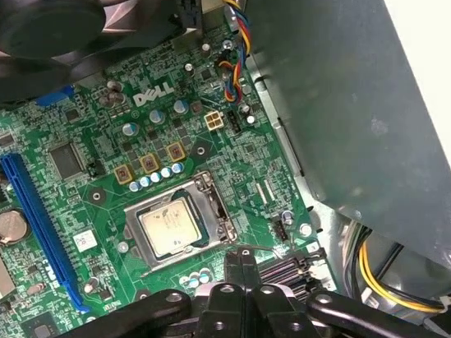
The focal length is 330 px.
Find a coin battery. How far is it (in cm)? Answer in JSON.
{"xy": [9, 226], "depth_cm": 20.8}
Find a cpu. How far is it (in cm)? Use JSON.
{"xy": [171, 229], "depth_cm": 21.2}
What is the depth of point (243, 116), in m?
0.21
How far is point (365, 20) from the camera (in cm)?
8.4
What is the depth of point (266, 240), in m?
0.22
